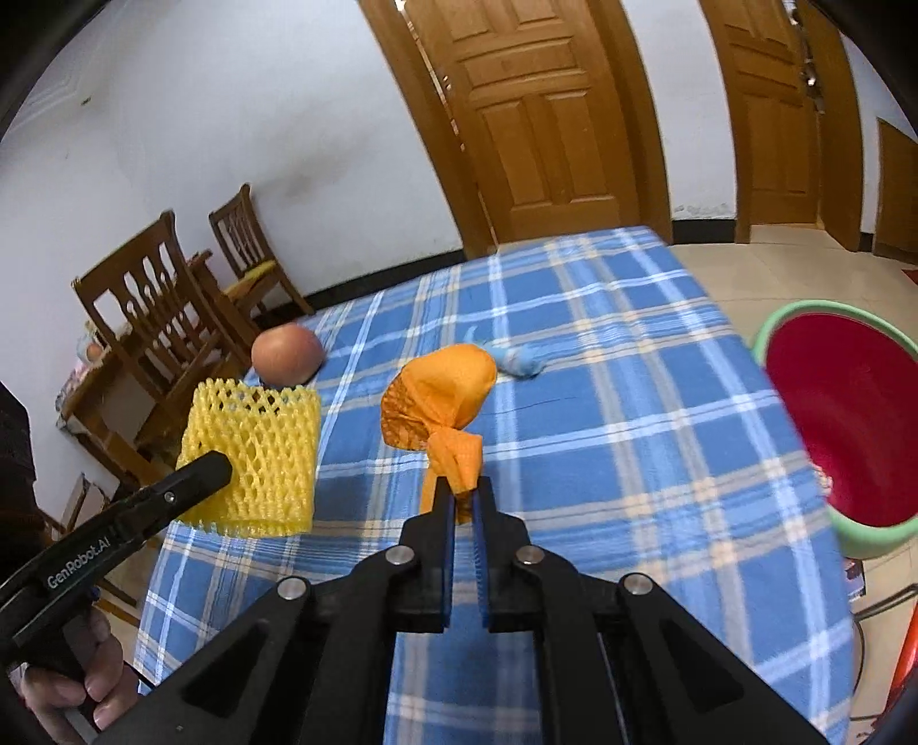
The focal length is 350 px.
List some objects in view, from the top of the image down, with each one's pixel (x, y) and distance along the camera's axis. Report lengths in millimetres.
1. wooden chair: [236, 228], 1496 mm
2. light blue cloth: [522, 361], 233 mm
3. light blue cloth: [649, 438], 179 mm

